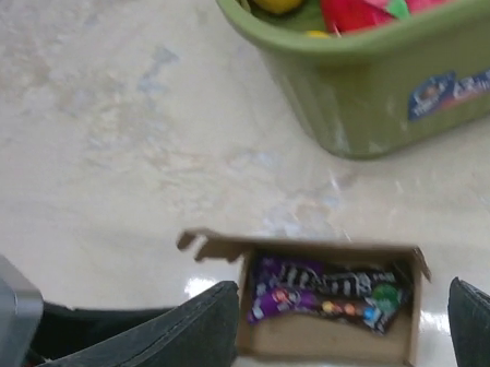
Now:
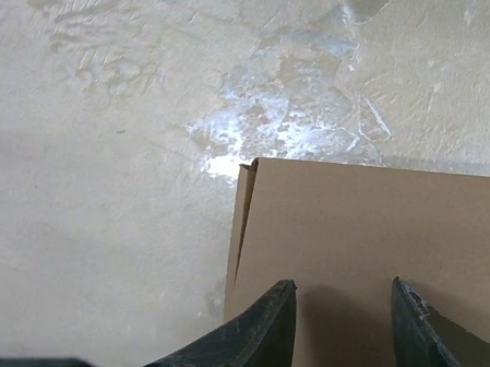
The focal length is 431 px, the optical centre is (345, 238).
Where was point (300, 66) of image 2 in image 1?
[308, 210]
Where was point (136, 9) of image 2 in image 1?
[216, 172]
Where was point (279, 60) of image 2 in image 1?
[296, 206]
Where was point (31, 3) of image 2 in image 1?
[151, 163]
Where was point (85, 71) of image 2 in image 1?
[179, 202]
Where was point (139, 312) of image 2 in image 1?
hidden
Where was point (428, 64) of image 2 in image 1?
[376, 214]
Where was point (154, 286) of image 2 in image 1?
hidden
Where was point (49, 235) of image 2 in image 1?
[137, 297]
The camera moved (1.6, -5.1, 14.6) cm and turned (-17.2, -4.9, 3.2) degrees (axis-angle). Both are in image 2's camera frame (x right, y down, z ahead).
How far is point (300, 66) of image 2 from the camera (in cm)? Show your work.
Match in image 1: (308, 210)
Lens distortion: small
Corrected for the turn = (308, 210) rotated by (17.2, 4.9, -3.2) degrees = (339, 75)
Disparity in x = 339 - 300 = 39 px
Pixels from centre = 339 - 345 = -6 px
Depth = (focal length × move right - pixels from centre × move ahead) / disparity = (431 × 1.6 - (-6) × 14.6) / 39 = (689.6 - (-87.6)) / 39 = 777.2 / 39 = 19.9 cm
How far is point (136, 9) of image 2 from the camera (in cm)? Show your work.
Match in image 1: (216, 172)
Lens distortion: small
Corrected for the turn = (216, 172) rotated by (17.2, 4.9, -3.2) degrees = (238, 39)
Disparity in x = 238 - 136 = 102 px
Pixels from centre = 238 - 345 = -107 px
Depth = (focal length × move right - pixels from centre × move ahead) / disparity = (431 × 1.6 - (-107) × 14.6) / 102 = (689.6 - (-1562.2)) / 102 = 2251.8 / 102 = 22.1 cm
